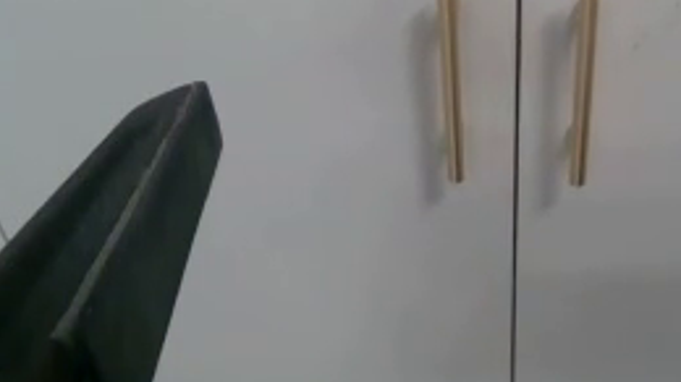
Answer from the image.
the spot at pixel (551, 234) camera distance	63 centimeters
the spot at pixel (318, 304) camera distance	73 centimeters
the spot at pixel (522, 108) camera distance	56 centimeters
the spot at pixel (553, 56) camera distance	52 centimeters
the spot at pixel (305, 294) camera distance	72 centimeters
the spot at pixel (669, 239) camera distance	62 centimeters
